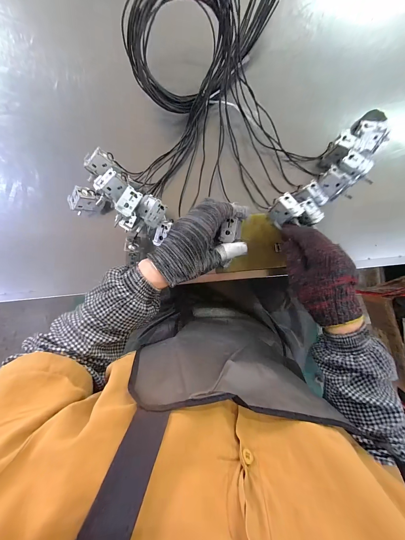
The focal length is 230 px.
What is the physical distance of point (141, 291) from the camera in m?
0.290

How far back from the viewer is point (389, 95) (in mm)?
382

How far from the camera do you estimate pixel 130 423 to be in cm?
17.6

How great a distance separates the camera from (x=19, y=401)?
0.653ft

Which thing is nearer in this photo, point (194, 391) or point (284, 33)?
point (194, 391)

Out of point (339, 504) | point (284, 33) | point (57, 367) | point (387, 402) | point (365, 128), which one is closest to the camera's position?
point (339, 504)

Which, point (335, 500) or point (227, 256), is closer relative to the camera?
point (335, 500)

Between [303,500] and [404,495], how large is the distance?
0.092m

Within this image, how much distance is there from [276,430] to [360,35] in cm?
58.7

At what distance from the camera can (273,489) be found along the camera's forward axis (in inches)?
6.86

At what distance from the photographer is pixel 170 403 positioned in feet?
0.635

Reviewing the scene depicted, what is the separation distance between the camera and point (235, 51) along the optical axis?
33.1cm

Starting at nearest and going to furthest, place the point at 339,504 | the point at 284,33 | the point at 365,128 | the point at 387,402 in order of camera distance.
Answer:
the point at 339,504 → the point at 387,402 → the point at 365,128 → the point at 284,33

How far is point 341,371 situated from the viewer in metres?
0.297

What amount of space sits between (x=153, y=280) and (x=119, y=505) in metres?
0.204

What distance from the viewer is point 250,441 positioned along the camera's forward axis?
0.652ft

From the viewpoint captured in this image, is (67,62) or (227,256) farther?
(67,62)

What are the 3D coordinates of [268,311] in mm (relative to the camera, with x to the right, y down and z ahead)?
(136, 86, 469)

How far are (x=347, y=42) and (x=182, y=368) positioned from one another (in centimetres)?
56.3

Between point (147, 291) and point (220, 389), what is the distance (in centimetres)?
14.7

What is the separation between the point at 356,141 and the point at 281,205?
0.482 ft

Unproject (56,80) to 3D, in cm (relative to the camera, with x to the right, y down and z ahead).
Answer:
(-25.5, -33.1, 39.6)

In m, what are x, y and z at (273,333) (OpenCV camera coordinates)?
(0.138, 0.125, 0.442)
